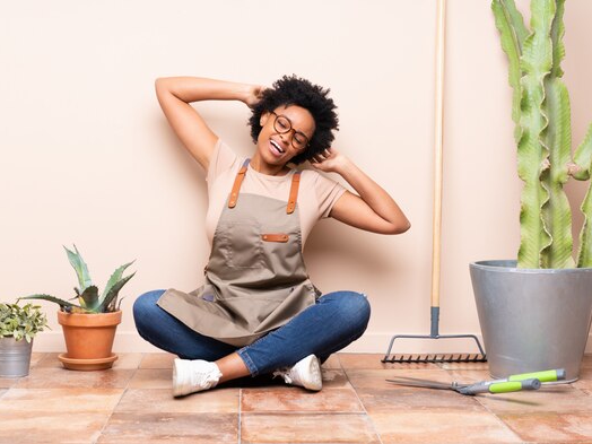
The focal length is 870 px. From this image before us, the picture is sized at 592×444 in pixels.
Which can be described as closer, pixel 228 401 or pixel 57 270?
pixel 228 401

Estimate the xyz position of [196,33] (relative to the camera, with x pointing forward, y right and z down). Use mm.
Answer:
(2861, -330, -622)

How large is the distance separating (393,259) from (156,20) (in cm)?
112

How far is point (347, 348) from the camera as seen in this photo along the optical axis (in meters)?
2.95

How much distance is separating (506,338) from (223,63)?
1260mm

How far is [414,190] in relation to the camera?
9.63 ft

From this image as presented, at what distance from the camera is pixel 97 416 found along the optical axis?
2.06m

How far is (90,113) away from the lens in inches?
112

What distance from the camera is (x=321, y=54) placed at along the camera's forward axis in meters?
2.89

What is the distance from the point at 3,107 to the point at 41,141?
0.16 metres

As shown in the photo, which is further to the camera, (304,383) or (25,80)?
(25,80)

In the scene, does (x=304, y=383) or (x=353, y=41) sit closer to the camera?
(x=304, y=383)

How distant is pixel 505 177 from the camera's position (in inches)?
117

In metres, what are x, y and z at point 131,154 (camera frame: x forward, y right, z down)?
(2.86, -0.54, -0.22)

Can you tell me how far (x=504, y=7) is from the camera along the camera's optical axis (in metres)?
2.86

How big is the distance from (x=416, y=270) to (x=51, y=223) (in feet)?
4.04

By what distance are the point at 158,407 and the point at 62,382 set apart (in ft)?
1.36

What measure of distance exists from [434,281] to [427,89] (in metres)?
0.65

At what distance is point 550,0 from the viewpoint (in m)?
2.61

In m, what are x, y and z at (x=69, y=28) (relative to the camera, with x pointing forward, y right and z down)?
(2.84, -0.74, -0.63)

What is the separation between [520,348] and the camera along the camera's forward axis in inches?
98.7
